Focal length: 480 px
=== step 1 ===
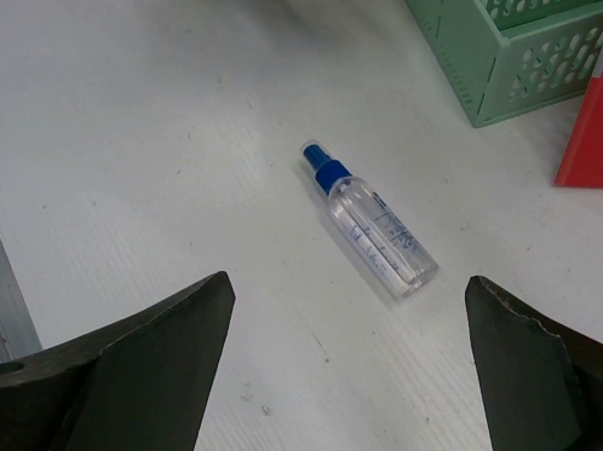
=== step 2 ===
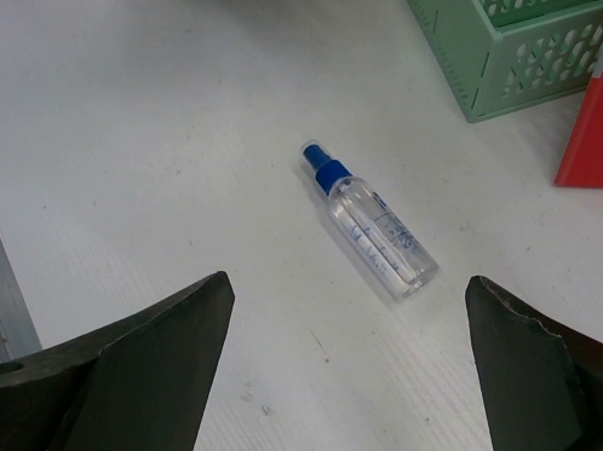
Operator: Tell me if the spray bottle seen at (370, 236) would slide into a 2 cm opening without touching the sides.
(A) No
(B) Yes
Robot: A
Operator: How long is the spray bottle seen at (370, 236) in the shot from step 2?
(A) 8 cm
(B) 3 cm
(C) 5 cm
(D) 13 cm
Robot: D
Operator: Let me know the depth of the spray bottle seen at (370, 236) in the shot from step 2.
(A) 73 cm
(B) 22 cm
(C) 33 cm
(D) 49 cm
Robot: C
